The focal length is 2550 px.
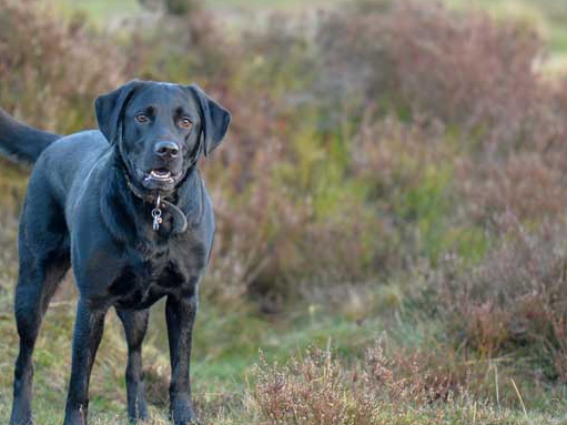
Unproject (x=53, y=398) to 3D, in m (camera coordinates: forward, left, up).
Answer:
(15.35, 1.38, -1.12)

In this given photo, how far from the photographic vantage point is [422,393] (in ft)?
44.0

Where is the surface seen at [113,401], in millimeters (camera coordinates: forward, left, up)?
(15645, 1039, -1155)

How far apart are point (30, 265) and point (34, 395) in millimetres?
1716

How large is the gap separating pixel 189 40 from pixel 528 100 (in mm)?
3579

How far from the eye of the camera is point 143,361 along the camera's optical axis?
53.9ft

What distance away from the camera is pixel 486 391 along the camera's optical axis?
1505cm

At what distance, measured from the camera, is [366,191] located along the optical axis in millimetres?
23680

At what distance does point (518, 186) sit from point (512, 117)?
362 centimetres

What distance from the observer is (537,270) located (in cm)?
1687

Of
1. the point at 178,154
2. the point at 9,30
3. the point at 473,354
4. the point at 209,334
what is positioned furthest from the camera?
the point at 9,30

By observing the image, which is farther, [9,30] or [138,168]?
[9,30]

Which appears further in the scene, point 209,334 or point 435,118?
point 435,118

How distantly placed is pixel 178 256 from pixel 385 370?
1815mm

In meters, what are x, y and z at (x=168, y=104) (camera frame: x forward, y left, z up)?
(11.65, 0.53, 0.49)

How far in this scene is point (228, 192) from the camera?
2248 cm

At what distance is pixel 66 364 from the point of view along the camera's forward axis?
16.4 m

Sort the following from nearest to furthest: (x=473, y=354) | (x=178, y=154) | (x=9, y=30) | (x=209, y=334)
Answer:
(x=178, y=154)
(x=473, y=354)
(x=209, y=334)
(x=9, y=30)

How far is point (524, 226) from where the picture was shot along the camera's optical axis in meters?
20.1

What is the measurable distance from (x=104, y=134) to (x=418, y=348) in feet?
12.9

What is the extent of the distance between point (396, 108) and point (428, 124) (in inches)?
43.2

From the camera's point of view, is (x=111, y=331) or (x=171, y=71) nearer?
(x=111, y=331)

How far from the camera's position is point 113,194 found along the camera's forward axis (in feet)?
39.0
